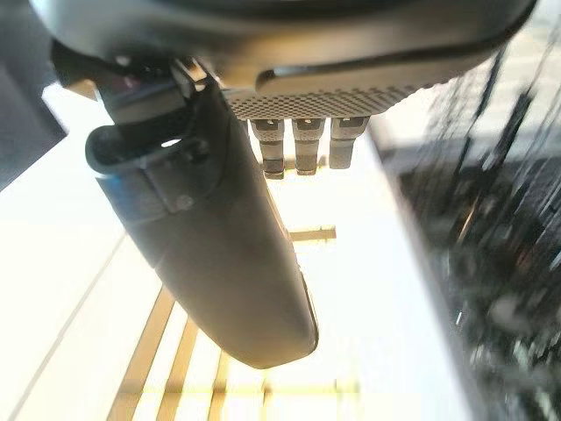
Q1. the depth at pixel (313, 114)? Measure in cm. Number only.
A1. 8.9

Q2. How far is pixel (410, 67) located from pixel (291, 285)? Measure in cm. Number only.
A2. 6.4

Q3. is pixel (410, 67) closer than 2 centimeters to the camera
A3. No

